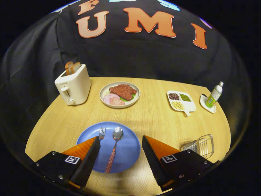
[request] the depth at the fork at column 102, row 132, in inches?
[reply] ~10.9 inches.
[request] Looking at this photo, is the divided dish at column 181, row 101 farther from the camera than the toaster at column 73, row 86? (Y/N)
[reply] Y.
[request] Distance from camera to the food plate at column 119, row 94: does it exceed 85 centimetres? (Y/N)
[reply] N.
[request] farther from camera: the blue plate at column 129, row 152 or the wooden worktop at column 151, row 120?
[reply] The wooden worktop.
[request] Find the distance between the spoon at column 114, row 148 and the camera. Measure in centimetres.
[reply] ~23.2 centimetres.
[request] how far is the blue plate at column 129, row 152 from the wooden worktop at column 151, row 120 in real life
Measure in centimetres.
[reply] ~17.1 centimetres.
